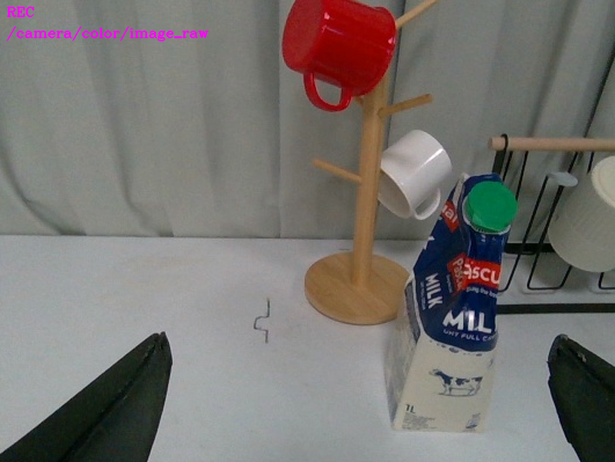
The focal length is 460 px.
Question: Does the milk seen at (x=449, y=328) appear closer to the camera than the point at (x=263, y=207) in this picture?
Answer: yep

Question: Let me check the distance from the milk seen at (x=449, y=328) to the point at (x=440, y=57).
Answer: ~30.2 cm

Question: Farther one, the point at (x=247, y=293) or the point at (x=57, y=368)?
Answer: the point at (x=247, y=293)

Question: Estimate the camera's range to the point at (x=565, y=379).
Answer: ~9.3 cm

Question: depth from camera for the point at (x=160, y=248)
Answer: ~60.2 cm

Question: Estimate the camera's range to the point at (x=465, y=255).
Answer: ~28.9 cm

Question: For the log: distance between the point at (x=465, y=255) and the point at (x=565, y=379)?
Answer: ~20.2 cm

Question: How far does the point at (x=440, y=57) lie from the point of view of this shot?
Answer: ~47.2 cm

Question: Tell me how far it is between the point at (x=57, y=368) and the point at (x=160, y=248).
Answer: ~21.3 cm

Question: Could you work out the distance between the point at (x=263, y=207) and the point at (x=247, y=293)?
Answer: ~11.8 cm

